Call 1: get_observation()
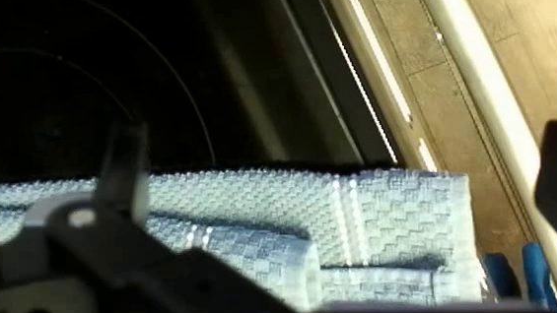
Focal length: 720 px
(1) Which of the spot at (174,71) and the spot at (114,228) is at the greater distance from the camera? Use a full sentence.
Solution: Ranking the spot at (174,71) and the spot at (114,228) by depth, the farther comes out as the spot at (174,71).
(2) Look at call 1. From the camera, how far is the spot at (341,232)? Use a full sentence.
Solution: The range from the camera to the spot at (341,232) is 399 millimeters.
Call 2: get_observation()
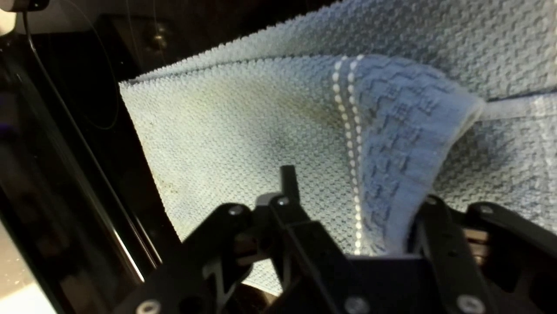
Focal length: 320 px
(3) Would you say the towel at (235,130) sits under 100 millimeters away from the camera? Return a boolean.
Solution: False
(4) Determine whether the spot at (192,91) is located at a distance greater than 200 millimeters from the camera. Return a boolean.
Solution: True
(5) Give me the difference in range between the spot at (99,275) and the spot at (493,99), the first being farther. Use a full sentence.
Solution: The spot at (99,275) is farther from the camera than the spot at (493,99) by 316 millimeters.
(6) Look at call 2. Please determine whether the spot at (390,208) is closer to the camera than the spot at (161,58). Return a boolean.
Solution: True
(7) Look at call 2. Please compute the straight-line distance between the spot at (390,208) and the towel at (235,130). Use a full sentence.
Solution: The segment joining the spot at (390,208) and the towel at (235,130) has a length of 131 millimeters.
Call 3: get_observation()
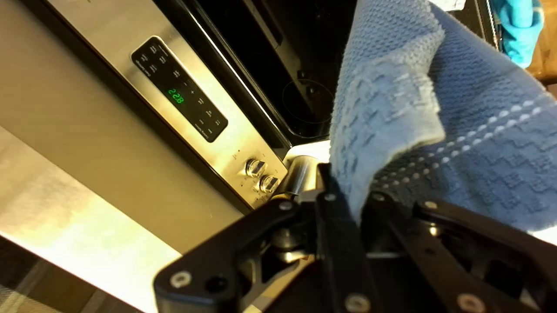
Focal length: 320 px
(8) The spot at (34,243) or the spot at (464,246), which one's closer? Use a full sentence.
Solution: Between the spot at (34,243) and the spot at (464,246), the nearer to the camera turns out to be the spot at (464,246).
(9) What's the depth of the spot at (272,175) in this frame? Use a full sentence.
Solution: The estimated depth of the spot at (272,175) from the camera is 885 millimeters.
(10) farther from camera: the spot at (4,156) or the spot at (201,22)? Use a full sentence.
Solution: When the spot at (4,156) and the spot at (201,22) are compared by camera distance, the farther is the spot at (201,22).
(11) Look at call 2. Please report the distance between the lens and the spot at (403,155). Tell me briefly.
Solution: The depth of the spot at (403,155) is 139 millimeters.
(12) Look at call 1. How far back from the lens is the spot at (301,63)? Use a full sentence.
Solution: The spot at (301,63) lies at roughly 374 millimeters from the camera.
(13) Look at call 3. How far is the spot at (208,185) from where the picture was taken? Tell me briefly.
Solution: The depth of the spot at (208,185) is 827 millimeters.
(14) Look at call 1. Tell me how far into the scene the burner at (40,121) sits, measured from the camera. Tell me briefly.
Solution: The depth of the burner at (40,121) is 424 millimeters.
